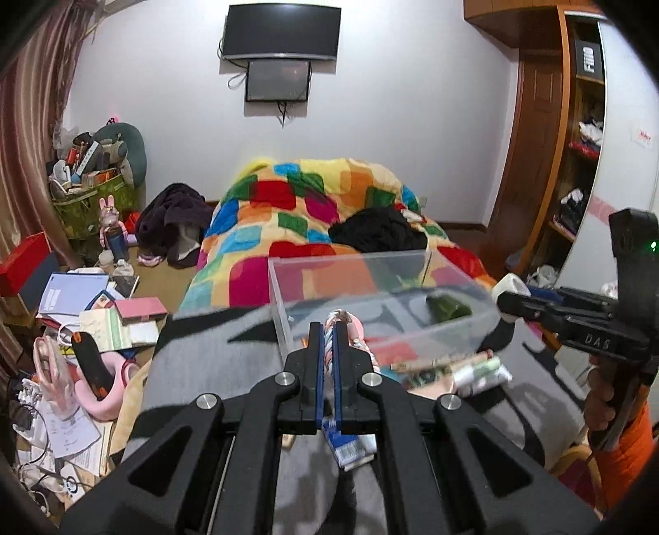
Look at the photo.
1. From the camera, how far is the surface at (513, 114)? Measure in millimetres. Use a full sentence.
The depth at the surface at (513, 114) is 1574 millimetres.
2. Tell me if the tape roll at (508, 288) is beyond 400 millimetres from the camera. Answer yes or no.
No
3. For the surface at (173, 334) and the surface at (248, 386), how much farther from the camera is the first? Measure in millimetres. Use a full sentence.
The depth of the surface at (173, 334) exceeds that of the surface at (248, 386) by 46 millimetres.
4. How far away does the surface at (157, 428) sit from the point where this was shot? Measure in millimetres. Use a full sentence.
The distance from the camera to the surface at (157, 428) is 154 millimetres.
5. What is the depth value of the surface at (519, 175)? Measure in millimetres. Use a full sentence.
From the viewpoint of this photo, the surface at (519, 175) is 1715 millimetres away.
6. Which of these is closer to the viewer: the surface at (482, 227) or the surface at (212, 129)? Use a full sentence.
Measured from the camera, the closer of the surface at (482, 227) and the surface at (212, 129) is the surface at (212, 129).
